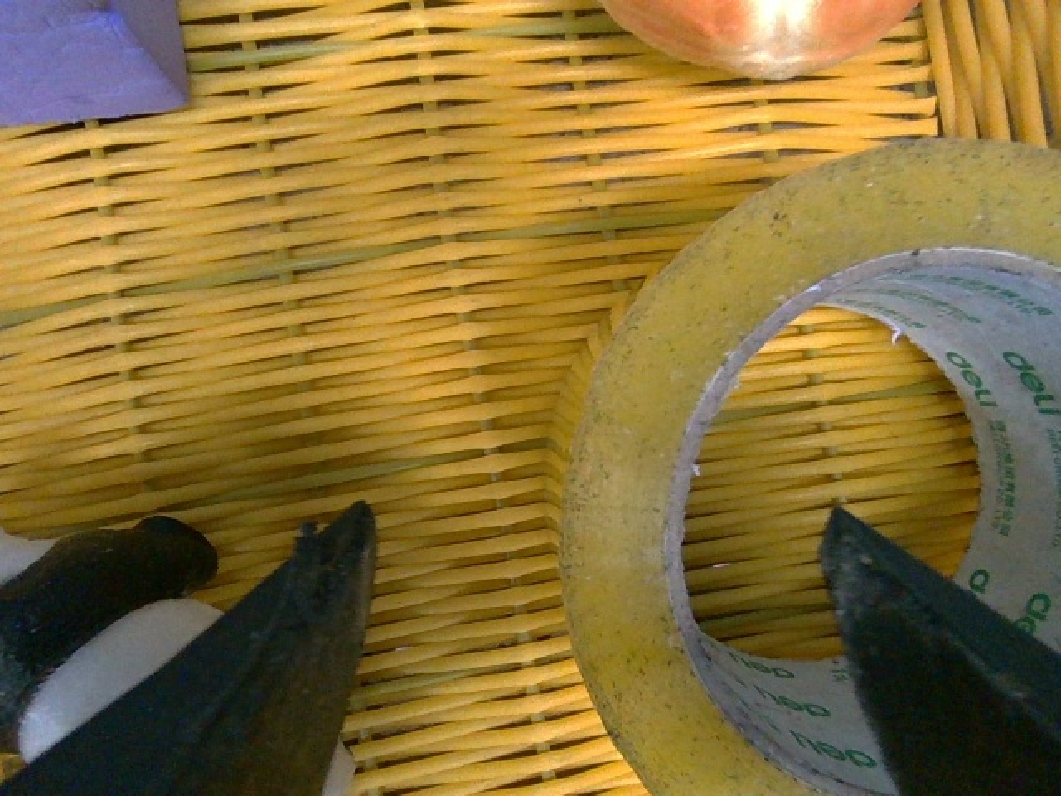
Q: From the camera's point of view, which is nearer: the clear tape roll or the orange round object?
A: The clear tape roll
